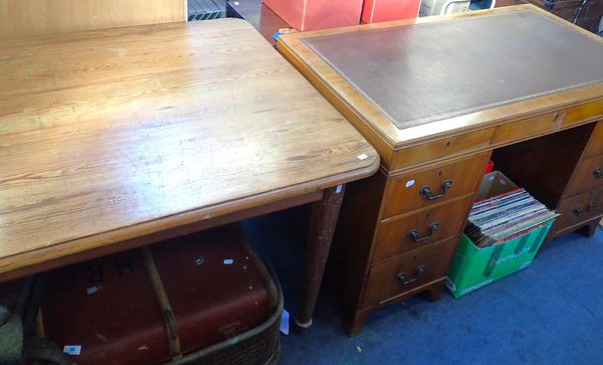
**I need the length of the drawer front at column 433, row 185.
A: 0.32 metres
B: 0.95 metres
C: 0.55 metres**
A

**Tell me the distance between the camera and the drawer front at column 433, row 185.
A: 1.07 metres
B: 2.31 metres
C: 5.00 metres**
B

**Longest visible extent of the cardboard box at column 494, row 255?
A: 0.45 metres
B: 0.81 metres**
A

